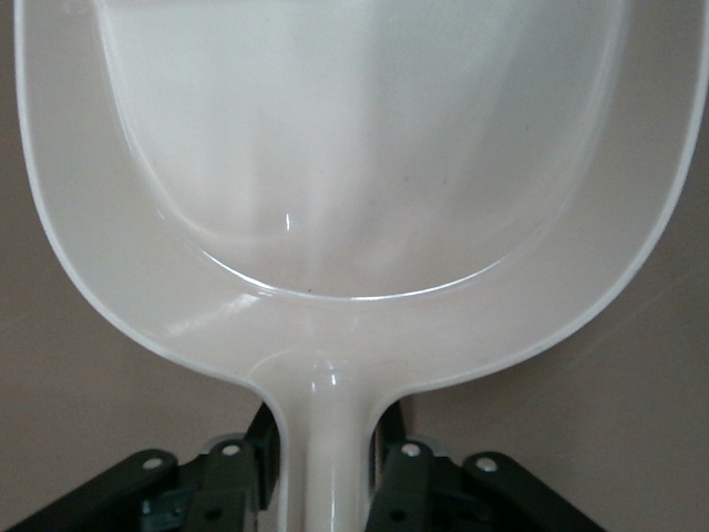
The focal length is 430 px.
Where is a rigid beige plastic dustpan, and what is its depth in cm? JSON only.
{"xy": [348, 205], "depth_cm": 19.2}
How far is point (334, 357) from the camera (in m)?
0.166
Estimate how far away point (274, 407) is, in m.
0.136
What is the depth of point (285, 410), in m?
0.138
